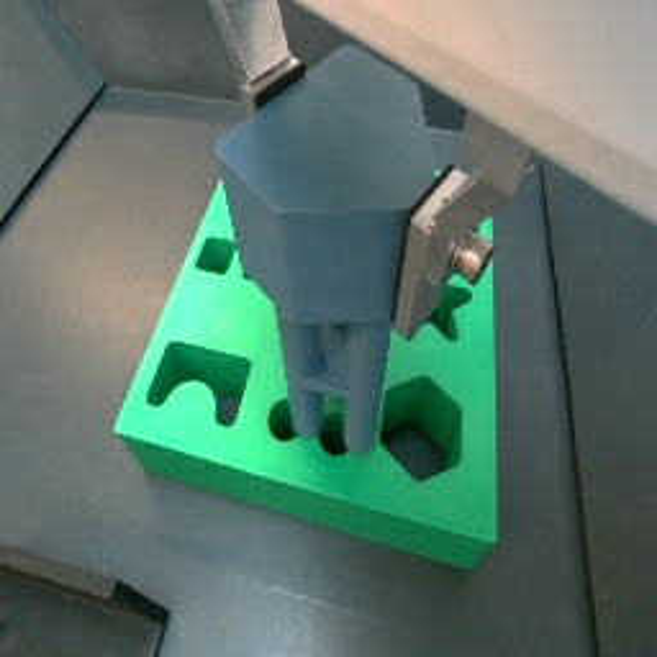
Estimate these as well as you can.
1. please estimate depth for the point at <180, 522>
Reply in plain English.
Close to 26.8 cm.
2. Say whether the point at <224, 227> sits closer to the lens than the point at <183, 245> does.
yes
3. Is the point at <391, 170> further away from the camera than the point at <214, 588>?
no
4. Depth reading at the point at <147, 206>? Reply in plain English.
Estimated at 41.2 cm.
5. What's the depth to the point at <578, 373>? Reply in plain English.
Looks like 29.7 cm.
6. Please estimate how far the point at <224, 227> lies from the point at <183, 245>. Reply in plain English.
Looks like 8.2 cm.
